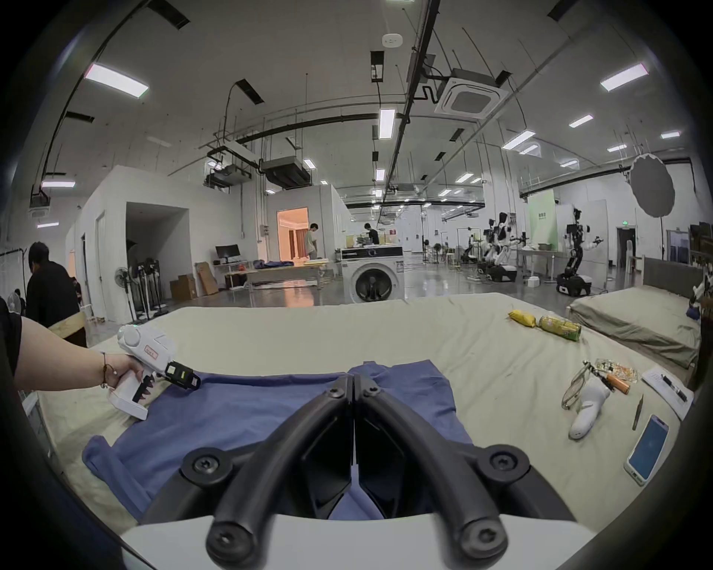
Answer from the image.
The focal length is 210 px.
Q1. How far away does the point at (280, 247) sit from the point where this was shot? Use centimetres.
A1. Its depth is about 692.9 centimetres.

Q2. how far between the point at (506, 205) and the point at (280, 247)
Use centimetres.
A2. The distance is about 780.6 centimetres.

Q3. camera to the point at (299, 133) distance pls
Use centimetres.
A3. The depth is 606.5 centimetres.

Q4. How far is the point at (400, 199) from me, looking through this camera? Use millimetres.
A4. That's 8028 millimetres.

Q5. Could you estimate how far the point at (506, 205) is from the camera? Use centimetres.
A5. Approximately 547.9 centimetres.

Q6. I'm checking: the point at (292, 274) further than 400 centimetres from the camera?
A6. Nope

